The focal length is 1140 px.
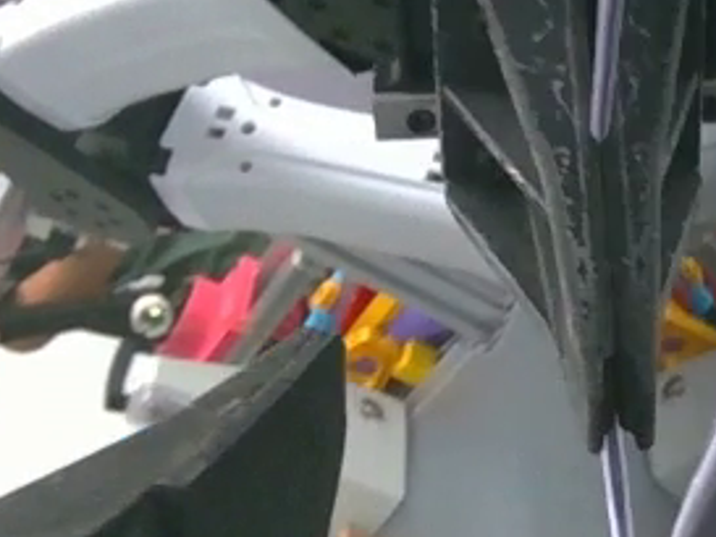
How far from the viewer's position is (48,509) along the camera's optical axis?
0.309ft

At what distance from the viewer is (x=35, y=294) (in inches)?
60.40

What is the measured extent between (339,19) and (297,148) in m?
0.168

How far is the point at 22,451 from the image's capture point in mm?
3099

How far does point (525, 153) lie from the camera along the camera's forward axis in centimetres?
20.0

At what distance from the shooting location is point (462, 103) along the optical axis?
21.5 centimetres

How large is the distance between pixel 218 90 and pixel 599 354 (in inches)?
15.10

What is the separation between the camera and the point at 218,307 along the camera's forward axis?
4.941 feet

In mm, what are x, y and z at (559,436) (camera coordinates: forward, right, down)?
(710, 128, 105)

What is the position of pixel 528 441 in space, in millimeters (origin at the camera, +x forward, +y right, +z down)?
(745, 113, 113)

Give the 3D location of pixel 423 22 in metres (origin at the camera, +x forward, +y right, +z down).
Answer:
(0.232, 0.014, -0.050)

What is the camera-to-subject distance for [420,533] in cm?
82.1

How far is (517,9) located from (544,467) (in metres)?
0.567

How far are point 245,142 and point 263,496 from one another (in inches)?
16.03

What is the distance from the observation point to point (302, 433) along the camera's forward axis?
0.131m

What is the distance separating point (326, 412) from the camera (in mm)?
142
